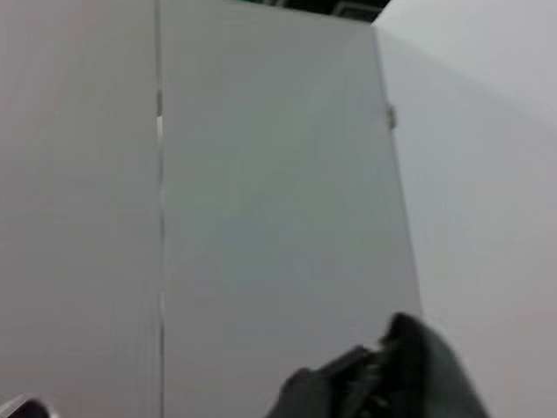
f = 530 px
Q: Estimate how far from the lens pixel x=120, y=275 is. Reply in plain English.
A: Its depth is about 75.2cm.
Q: Give me the range from the camera to pixel x=449, y=288. Reply in plain English.
A: About 77.1cm.
Q: When you look at this picture and think about how far things are from the camera, which would you say is nearer, pixel x=525, y=67 or pixel x=301, y=163? Reply in plain English.
A: It looks like pixel x=525, y=67 is nearer.
